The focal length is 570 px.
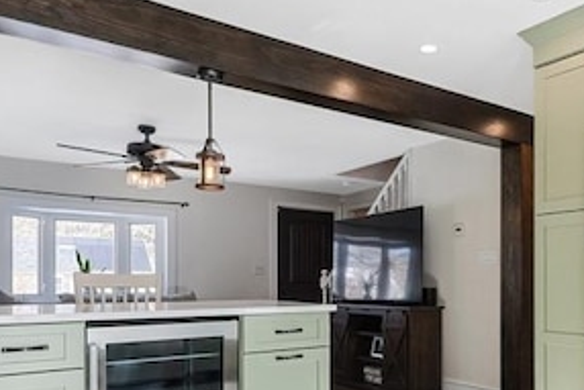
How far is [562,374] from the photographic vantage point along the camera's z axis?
259 centimetres

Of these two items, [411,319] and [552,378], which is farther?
[411,319]

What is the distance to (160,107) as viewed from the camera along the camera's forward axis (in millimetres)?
4746

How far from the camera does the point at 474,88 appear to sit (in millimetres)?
3825

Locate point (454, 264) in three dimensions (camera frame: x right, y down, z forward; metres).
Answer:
(1.54, 0.65, 5.09)

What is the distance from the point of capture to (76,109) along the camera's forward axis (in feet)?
16.1

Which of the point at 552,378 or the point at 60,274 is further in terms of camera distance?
the point at 60,274

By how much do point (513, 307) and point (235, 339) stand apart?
8.09 feet

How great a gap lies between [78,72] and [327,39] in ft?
5.65

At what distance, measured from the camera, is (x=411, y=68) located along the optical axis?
3566mm

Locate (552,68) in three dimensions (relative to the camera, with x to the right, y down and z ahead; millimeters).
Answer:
(1363, -658, 2862)

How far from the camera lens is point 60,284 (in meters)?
6.97

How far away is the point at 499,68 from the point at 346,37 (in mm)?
997

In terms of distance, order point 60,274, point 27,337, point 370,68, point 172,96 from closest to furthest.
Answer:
point 27,337 → point 370,68 → point 172,96 → point 60,274

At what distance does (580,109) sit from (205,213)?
5.66 m

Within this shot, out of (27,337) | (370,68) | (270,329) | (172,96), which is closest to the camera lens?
(27,337)

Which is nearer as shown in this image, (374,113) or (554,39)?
(554,39)

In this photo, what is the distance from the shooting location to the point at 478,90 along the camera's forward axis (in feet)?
12.7

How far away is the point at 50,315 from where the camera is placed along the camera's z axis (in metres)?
2.39

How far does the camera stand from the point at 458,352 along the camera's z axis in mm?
4893

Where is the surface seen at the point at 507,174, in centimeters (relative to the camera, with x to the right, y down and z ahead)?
(174, -17, 437)

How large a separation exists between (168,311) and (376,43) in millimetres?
1820

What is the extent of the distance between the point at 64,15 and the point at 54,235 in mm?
4789
